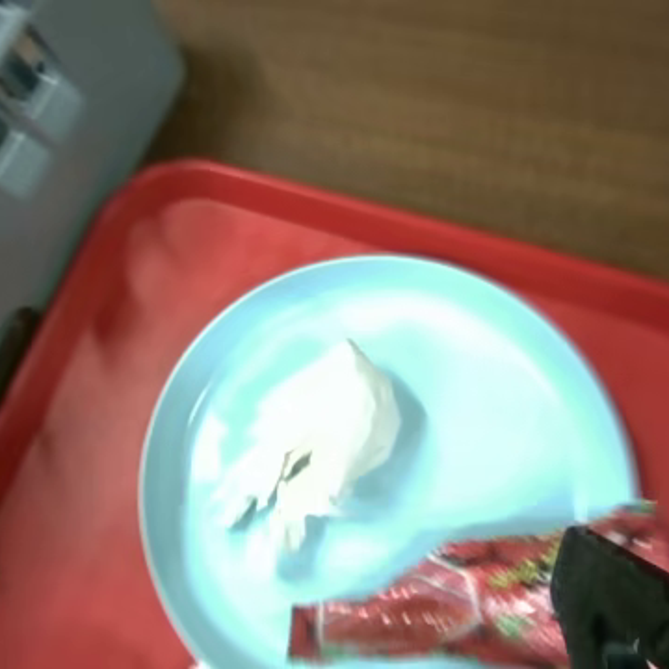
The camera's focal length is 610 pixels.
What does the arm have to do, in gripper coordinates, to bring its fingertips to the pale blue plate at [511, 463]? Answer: Right: 95 mm, down: 71 mm, forward: 119 mm.
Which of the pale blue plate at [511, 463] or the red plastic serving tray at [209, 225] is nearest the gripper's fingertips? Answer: The pale blue plate.
